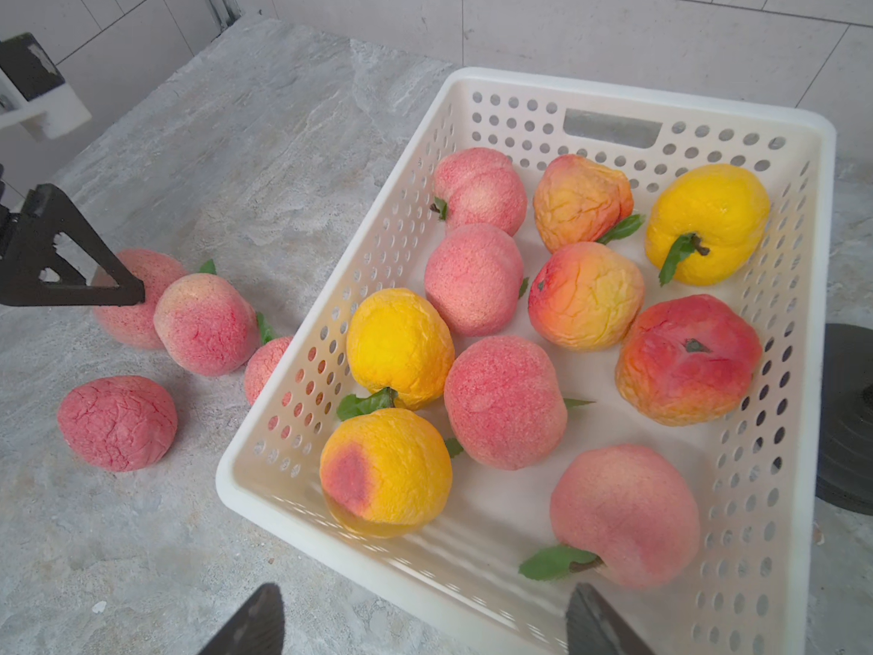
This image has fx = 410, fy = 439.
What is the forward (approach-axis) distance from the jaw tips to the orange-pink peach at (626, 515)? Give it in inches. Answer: Around 3 inches to go.
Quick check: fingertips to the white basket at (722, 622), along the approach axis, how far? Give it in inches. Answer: Close to 2 inches.
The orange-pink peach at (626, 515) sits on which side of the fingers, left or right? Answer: Pretty sure it's right.
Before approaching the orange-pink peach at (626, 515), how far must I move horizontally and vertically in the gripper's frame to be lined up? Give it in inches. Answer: The alignment correction needed for the orange-pink peach at (626, 515) in the gripper's frame is 4 inches to the right and 2 inches down.
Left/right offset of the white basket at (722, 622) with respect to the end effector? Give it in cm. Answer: For the white basket at (722, 622): 14 centimeters to the right.
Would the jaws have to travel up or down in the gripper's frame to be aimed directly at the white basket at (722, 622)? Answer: To aim directly at the white basket at (722, 622), the end effector must shift, in its own frame, down.
